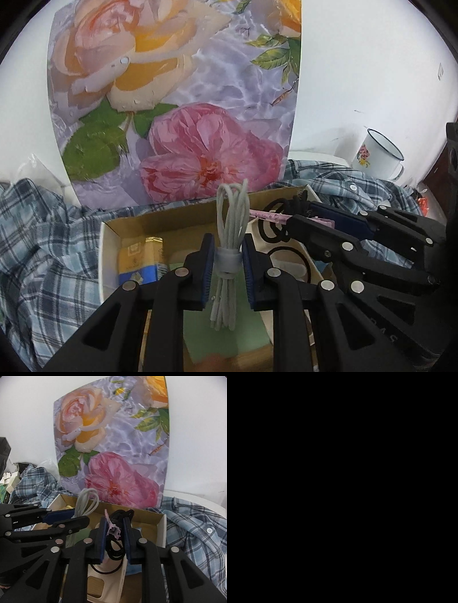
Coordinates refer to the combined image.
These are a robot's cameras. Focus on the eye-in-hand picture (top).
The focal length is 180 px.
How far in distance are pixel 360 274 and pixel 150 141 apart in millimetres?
204

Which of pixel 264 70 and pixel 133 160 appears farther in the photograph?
pixel 133 160

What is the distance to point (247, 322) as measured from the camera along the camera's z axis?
0.383ft

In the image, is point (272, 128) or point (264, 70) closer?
point (264, 70)

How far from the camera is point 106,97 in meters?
0.124

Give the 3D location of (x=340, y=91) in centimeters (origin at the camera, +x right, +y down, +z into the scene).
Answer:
(21.0, -19.2, 24.3)

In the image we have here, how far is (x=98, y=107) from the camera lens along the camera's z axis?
0.416 feet

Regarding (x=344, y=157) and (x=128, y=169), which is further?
(x=344, y=157)

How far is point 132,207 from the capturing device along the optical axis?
20.5 centimetres

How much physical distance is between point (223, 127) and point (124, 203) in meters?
0.156

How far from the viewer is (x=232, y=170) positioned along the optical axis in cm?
21.2

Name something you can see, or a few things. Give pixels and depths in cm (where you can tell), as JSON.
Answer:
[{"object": "large floral-print board", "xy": [177, 100], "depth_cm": 15.0}, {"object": "bundled pale grey cable", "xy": [229, 243]}, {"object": "open brown cardboard box", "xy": [182, 217], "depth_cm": 17.5}, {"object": "pale green flat sheet", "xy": [210, 332], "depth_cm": 10.7}]

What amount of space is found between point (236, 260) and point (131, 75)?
0.597 feet

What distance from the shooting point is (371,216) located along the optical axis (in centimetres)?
9.6

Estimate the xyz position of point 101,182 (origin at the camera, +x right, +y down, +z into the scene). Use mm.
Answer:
(-155, -12, 175)

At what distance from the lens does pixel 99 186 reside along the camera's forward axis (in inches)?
6.92

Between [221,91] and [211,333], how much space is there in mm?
219

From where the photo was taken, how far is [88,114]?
0.127 meters
